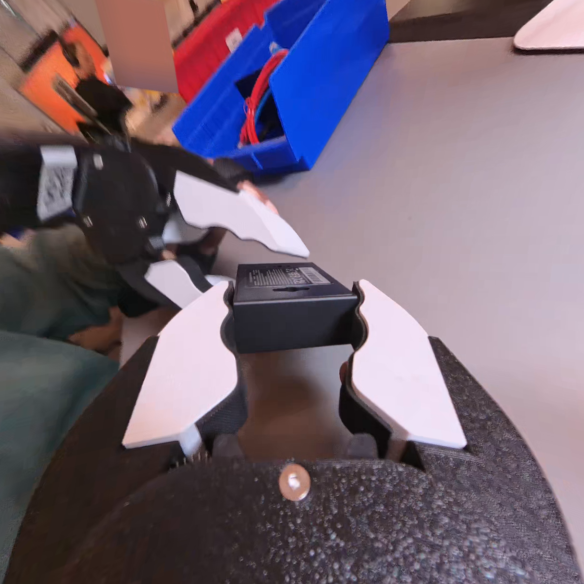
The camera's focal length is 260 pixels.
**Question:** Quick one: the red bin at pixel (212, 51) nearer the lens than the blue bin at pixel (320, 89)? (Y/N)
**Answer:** N

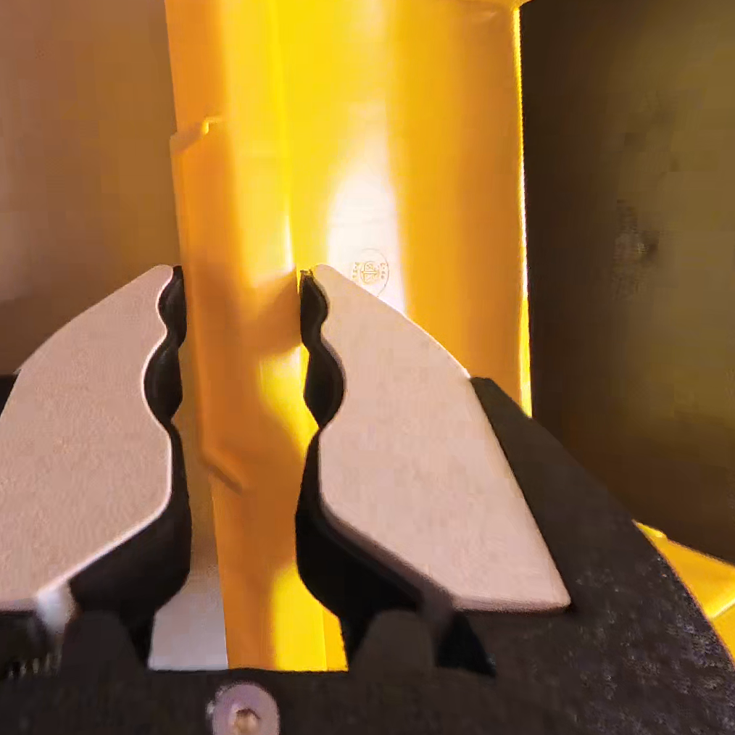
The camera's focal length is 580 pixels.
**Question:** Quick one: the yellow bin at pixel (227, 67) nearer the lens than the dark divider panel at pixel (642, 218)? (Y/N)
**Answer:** Y

